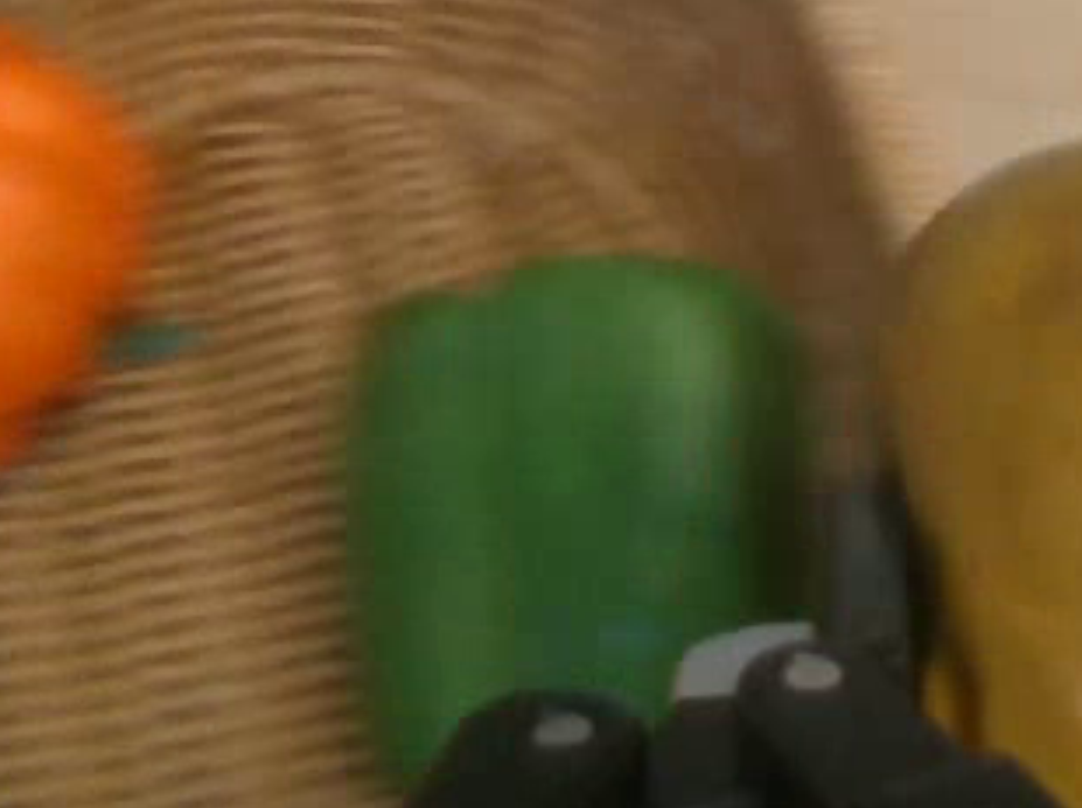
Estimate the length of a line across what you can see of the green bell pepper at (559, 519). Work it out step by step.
True span ≈ 6.8 cm
Edges: (346, 539), (800, 498)
Apparent span = sqrt((800 - 346)^2 + (539 - 498)^2) = 456 px
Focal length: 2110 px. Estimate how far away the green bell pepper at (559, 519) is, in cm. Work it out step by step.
Depth = focal length * true span / apparent span = 2110 * 6.8 / 456 = 31.5 cm
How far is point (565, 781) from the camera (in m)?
0.125
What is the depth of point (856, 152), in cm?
31.0
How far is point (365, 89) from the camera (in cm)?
38.9
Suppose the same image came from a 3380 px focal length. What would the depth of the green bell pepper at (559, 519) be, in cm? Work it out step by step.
Depth = focal length * true span / apparent span = 3380 * 6.8 / 456 = 50.4 cm
